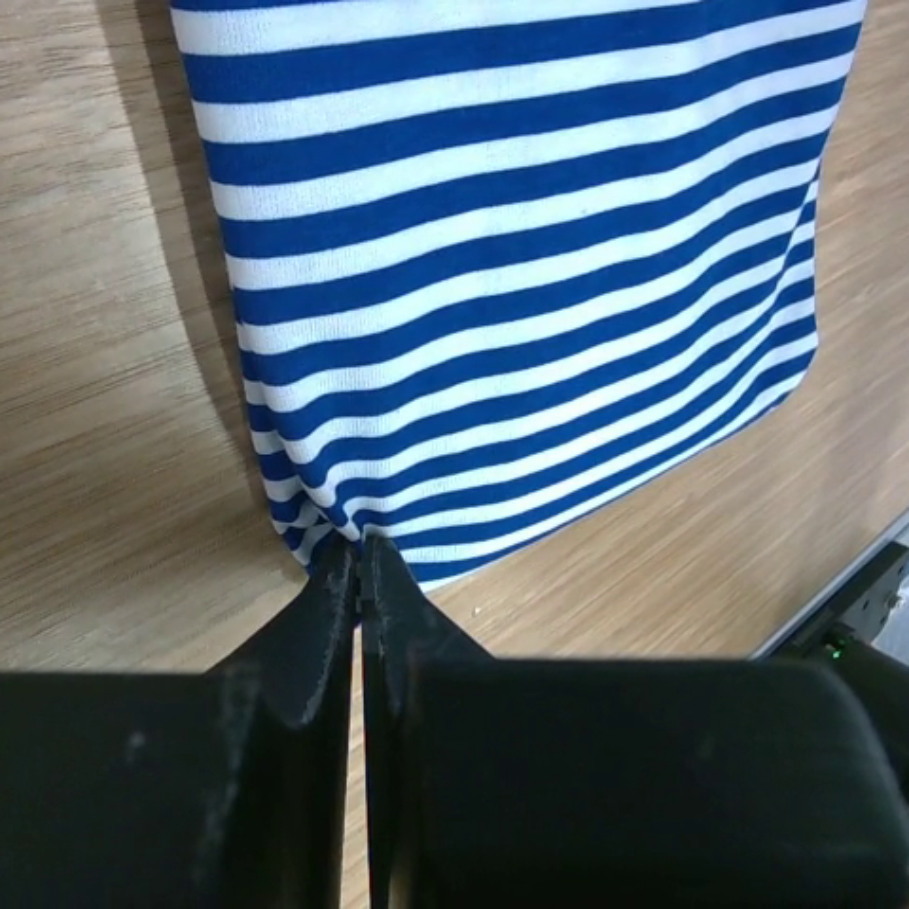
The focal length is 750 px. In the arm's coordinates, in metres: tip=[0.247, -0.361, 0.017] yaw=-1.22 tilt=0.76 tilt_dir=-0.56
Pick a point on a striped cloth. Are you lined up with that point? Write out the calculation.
Striped cloth: at (517, 222)
Going straight down, the gripper lands at: (346, 538)
Offset right in the picture ≈ 0.024 m
Offset up in the picture ≈ 0.064 m
Picture right, in the arm's axes = (cos(yaw), sin(yaw)) = (cos(-1.22), sin(-1.22)) = (0.344, -0.939)
Picture up, in the arm's axes = (-sin(yaw), cos(yaw)) = (0.939, 0.344)
Move = offset right × picture right + offset up × picture up = 0.024 × (0.344, -0.939) + 0.064 × (0.939, 0.344) = (0.068, -0.001) m
New position = tip + move = (0.247, -0.361) + (0.068, -0.001) = (0.315, -0.362) m
Length of the move = √(0.068² + (-0.001)²) = 0.068 m
Lined up (within 0.02 m)? 0.068 ≥ 0.02, so no
